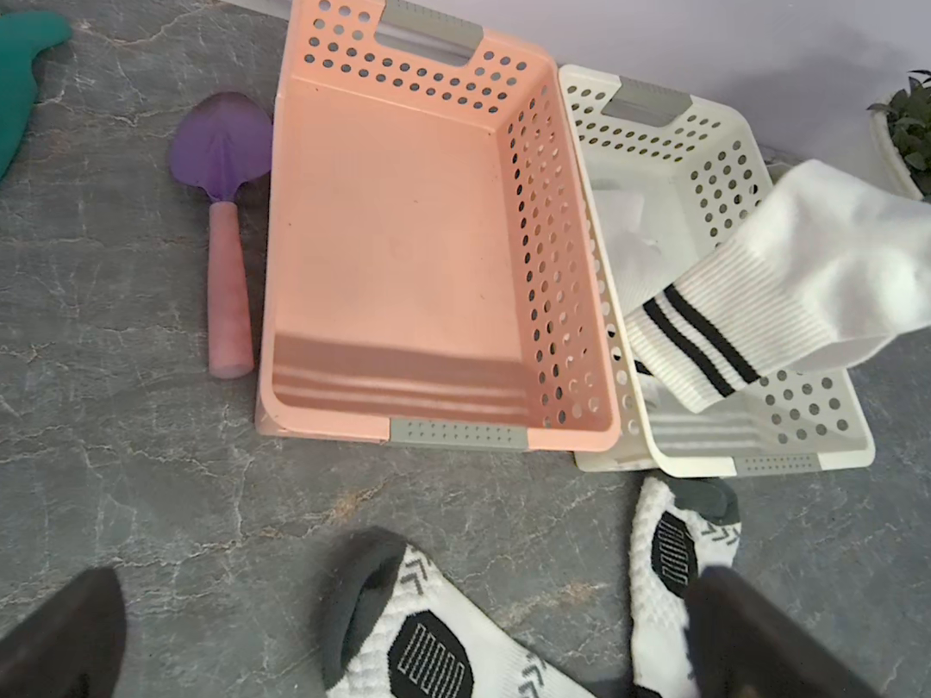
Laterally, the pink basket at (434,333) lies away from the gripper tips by 3.0 cm right.
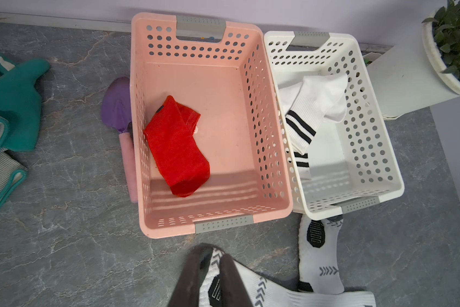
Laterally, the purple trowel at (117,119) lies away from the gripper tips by 14.1 cm left.
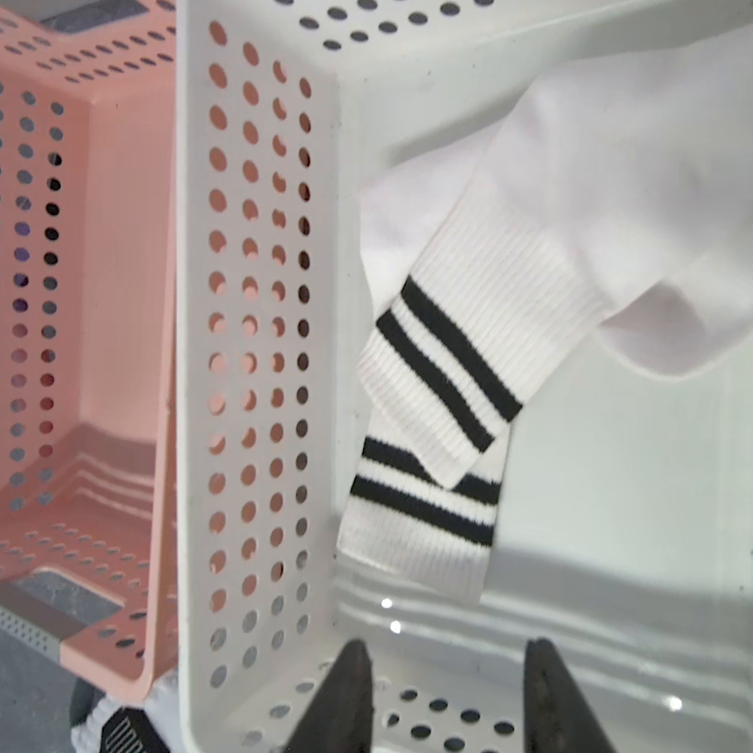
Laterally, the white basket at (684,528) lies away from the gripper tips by 8.9 cm right.
